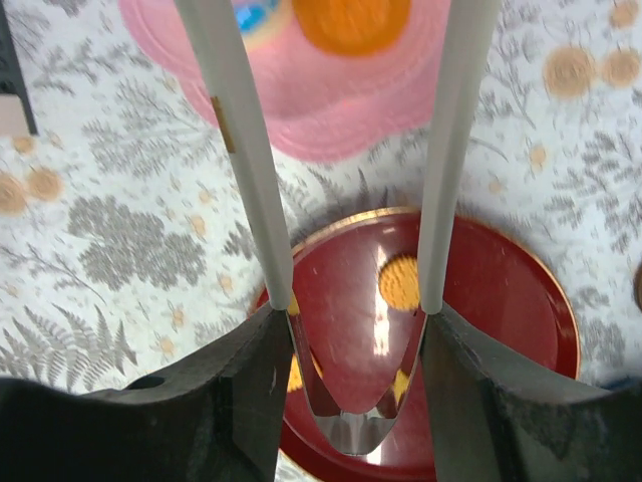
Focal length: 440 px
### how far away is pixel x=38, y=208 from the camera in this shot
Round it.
41cm

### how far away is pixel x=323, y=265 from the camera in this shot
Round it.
39cm

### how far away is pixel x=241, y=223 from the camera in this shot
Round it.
39cm

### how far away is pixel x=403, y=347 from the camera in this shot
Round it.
40cm

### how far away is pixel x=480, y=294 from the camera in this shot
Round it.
38cm

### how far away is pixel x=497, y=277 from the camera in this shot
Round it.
37cm

